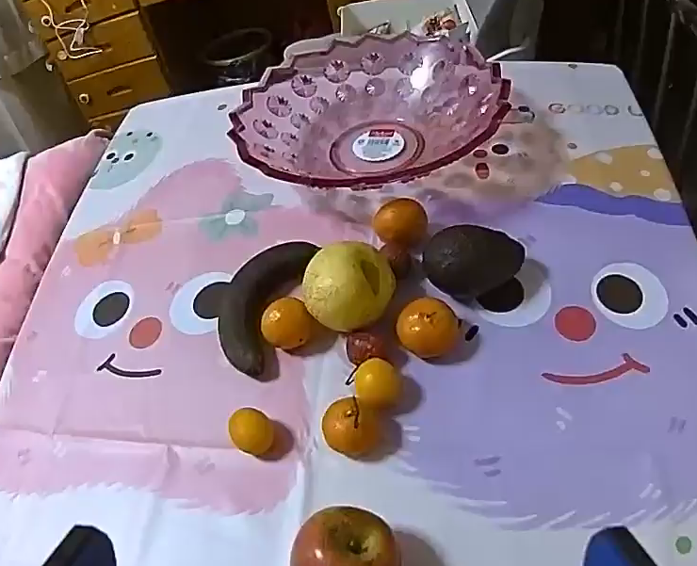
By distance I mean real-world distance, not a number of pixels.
Question: Could you work out the distance between point <72, 11> and point <668, 252>?
Answer: Around 1546 millimeters.

Question: Could you work out the distance between point <535, 329> and point <94, 501>?
Answer: Around 370 millimeters.

Question: Could you work out the distance between point <461, 2> and point <476, 120>?
Answer: Around 622 millimeters.

Question: Is the gap between the camera and point <94, 501> smaller than 600 millimeters?
Answer: Yes.

Question: Need depth of point <476, 120> from the camera.
Answer: Around 537 millimeters.

Question: Estimate the camera's range to point <461, 2>.
Answer: Around 1012 millimeters.

Question: How far does the camera sit from point <535, 329>?
Answer: Around 425 millimeters.

Question: Could you estimate how far point <72, 11> is from the camera?
Answer: Around 1339 millimeters.

